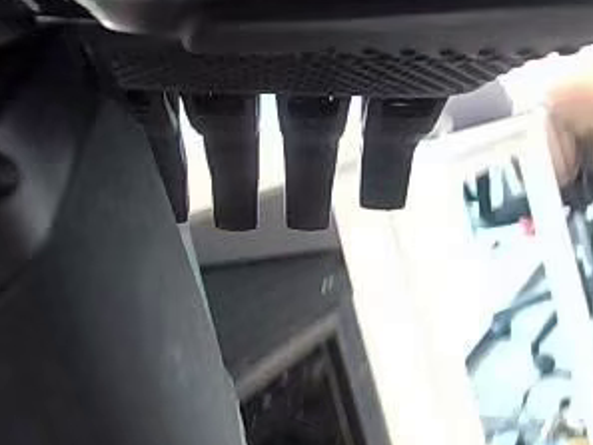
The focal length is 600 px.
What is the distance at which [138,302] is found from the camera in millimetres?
68

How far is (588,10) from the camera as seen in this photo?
6.0cm

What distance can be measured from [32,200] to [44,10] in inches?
0.72

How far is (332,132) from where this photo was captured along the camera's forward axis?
14.0 centimetres

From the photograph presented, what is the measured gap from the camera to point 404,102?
12.2 cm

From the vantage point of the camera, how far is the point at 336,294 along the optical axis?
0.48 meters

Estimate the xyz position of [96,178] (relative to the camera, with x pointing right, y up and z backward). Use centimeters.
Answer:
(-2.1, 0.5, -6.3)

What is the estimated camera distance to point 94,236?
0.205 feet

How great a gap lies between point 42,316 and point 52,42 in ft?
0.09

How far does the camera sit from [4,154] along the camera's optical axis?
0.174 ft

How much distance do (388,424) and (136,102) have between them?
46.8 centimetres

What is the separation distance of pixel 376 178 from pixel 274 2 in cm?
9.6

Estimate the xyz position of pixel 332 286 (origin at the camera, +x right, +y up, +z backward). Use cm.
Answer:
(2.8, -4.9, -47.5)

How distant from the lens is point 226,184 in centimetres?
14.3

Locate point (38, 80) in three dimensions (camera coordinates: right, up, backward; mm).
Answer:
(-25, 14, -57)

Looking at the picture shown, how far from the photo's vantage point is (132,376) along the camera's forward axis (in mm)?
67
